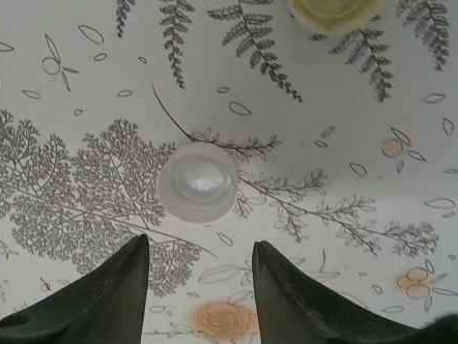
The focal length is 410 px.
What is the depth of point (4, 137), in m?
0.171
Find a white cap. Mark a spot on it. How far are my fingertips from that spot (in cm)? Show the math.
Where the fingertips would meet: at (200, 247), depth ≈ 14.9 cm
White cap: at (197, 181), depth ≈ 16.4 cm
Ahead = object depth - fingertip depth = 16.4 - 14.9 = 1.5 cm
Right of the fingertips ≈ -0.1 cm
Down from the fingertips ≈ -2.5 cm
Straight-line distance = sqrt(ahead^2 + right^2 + down^2) = sqrt(1.5^2 + (-0.1)^2 + (-2.5)^2) = 2.9 cm
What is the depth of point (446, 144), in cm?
14.8
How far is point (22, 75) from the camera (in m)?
0.157
